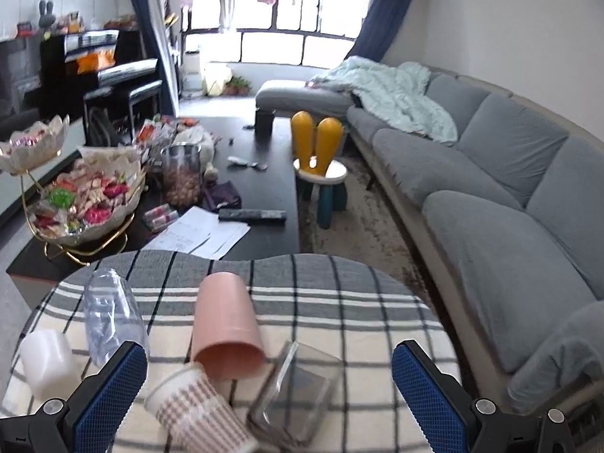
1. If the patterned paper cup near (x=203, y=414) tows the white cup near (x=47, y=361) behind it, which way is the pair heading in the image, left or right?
right
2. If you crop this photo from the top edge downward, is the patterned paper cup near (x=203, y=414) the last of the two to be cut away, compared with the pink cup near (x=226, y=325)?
yes
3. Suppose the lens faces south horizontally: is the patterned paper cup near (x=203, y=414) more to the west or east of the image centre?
east
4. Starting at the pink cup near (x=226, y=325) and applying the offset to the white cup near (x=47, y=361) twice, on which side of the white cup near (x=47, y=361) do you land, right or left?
left
